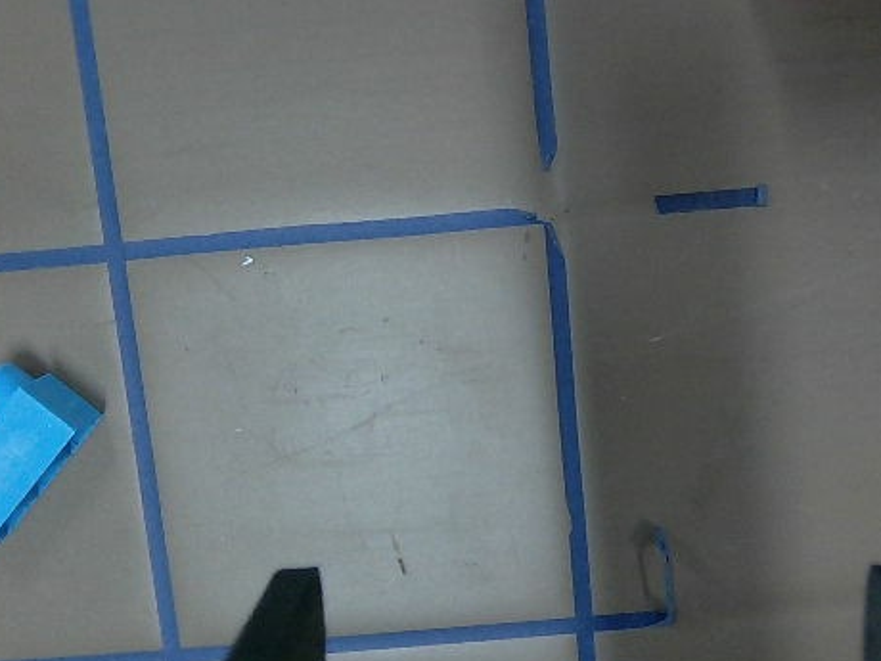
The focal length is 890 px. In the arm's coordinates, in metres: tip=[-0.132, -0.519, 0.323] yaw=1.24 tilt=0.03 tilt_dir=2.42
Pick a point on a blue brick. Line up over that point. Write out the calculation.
Blue brick: at (10, 441)
Going straight down, the gripper lands at: (552, 313)
Offset right in the image: about -0.289 m
Offset up in the image: about -0.059 m
Image right, in the arm's axes = (cos(yaw), sin(yaw)) = (cos(1.24), sin(1.24)) = (0.325, 0.946)
Image up, in the arm's axes = (-sin(yaw), cos(yaw)) = (-0.946, 0.325)
Move = offset right * image right + offset up * image up = -0.289 * (0.325, 0.946) + (-0.059) * (-0.946, 0.325) = (-0.038, -0.293) m
New position = tip + move = (-0.132, -0.519) + (-0.038, -0.293) = (-0.170, -0.812) m
Length of the move = sqrt((-0.038)^2 + (-0.293)^2) = 0.295 m
Lined up to begin with (within 0.02 m)? 0.295 >= 0.02, so no
